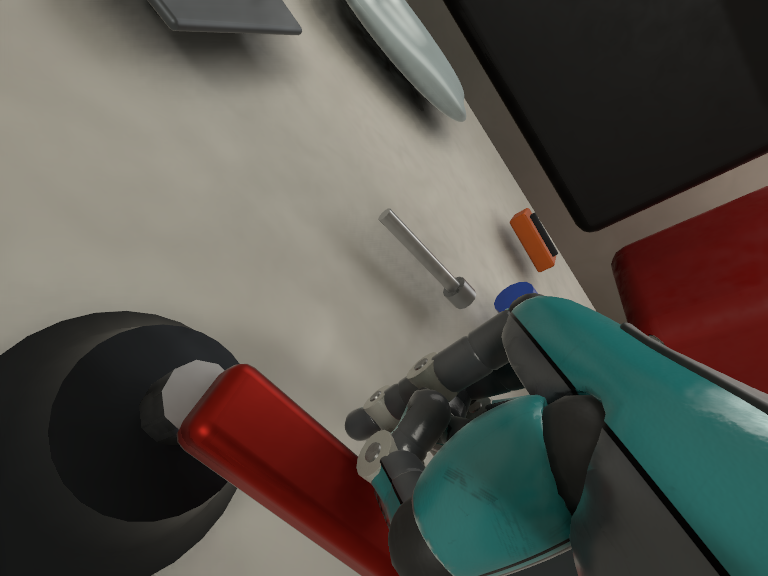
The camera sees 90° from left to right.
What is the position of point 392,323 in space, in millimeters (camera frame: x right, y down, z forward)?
(6, 26, 281)

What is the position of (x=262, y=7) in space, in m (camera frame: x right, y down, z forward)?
(-0.083, -0.191, 0.261)

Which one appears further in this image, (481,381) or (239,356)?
(239,356)

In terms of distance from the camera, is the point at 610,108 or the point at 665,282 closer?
the point at 610,108

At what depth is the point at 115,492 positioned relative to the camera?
76 millimetres

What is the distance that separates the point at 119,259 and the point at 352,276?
14.1 cm

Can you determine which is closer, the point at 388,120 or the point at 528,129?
the point at 388,120

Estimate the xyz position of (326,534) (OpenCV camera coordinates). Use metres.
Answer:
(-0.012, 0.054, 0.083)

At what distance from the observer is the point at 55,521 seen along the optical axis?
0.076 metres

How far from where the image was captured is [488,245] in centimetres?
51.6

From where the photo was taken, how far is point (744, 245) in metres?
1.082

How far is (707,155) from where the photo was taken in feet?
3.360

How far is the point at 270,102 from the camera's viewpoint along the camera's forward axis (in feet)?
0.916

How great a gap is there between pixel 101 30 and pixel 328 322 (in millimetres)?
192

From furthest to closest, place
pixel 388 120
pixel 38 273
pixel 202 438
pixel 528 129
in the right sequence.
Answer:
pixel 528 129 → pixel 388 120 → pixel 38 273 → pixel 202 438

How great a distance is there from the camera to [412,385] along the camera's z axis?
0.098 m

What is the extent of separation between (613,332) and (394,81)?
1.698 feet

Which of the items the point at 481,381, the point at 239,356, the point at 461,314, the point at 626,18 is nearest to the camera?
the point at 481,381

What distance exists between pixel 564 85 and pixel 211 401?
1.251 meters

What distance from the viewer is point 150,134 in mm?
193

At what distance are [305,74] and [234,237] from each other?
0.204 meters

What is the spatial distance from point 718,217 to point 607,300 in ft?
4.383

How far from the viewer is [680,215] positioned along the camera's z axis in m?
2.116
